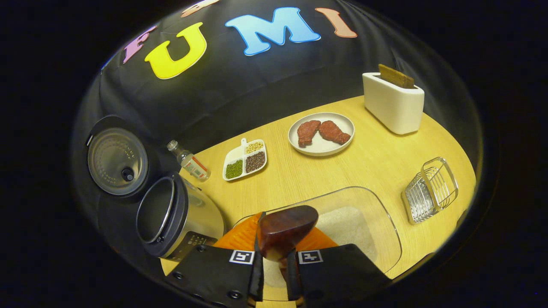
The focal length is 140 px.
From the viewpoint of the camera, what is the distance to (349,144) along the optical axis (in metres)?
0.336

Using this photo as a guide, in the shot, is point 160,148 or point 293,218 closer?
point 293,218

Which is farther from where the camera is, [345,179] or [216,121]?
[216,121]

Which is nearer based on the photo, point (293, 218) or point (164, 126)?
point (293, 218)

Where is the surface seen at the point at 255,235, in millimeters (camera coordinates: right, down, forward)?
(-16, 71, 92)

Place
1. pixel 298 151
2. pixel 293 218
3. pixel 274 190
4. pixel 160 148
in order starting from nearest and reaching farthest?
pixel 293 218 < pixel 274 190 < pixel 298 151 < pixel 160 148

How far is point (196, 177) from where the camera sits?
43.8cm

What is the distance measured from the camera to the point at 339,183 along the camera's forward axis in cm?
27.4

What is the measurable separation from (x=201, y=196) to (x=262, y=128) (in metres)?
0.405

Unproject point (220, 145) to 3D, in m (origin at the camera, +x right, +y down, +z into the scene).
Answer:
(-0.256, -0.061, 0.602)

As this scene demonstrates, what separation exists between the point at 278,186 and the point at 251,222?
22.1 centimetres

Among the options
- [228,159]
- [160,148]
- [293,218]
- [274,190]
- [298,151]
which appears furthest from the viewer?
[160,148]

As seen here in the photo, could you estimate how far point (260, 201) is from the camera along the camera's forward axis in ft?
1.042

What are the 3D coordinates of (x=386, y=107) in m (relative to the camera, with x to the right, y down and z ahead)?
(0.308, -0.156, 0.259)

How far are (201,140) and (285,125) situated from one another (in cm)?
41.5

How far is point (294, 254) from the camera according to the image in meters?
0.067

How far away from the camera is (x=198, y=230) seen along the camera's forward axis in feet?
0.583

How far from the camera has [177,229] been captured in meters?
0.142

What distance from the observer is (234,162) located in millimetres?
449

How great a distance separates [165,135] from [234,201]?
54.2 centimetres

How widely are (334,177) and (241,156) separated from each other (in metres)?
0.302

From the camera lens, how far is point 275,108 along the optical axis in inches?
22.49

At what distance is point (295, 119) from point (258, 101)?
7.10 inches
